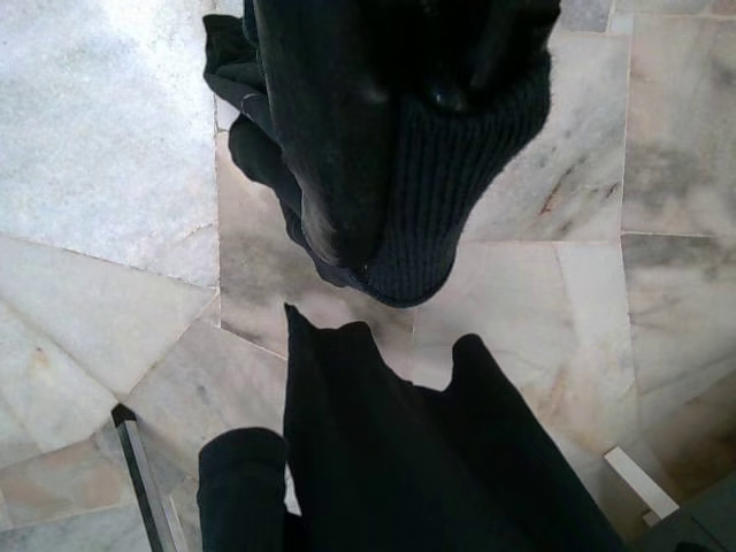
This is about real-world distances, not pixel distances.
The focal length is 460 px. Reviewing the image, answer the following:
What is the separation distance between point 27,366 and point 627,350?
1.015m

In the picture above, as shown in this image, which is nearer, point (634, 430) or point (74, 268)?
point (74, 268)

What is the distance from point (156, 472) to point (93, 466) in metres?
0.098

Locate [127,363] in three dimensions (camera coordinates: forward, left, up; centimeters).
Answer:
(70.1, 36.5, -13.2)

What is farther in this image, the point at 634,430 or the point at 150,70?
the point at 634,430

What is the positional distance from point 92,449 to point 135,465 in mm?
141

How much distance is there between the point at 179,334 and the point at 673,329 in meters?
0.889

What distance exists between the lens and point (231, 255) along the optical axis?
675 mm

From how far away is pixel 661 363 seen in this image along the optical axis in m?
0.903

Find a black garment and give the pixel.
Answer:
(391,459)

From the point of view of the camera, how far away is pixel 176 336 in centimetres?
70.0

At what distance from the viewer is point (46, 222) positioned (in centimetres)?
61.8

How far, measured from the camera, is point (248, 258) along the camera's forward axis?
680 mm

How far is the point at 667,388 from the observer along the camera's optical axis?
92.6cm

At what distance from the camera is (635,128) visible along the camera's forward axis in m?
0.729

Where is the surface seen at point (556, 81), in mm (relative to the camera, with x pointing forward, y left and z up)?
(676, -275, 286)

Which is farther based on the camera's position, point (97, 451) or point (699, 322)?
point (699, 322)

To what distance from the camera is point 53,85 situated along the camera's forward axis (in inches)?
22.43
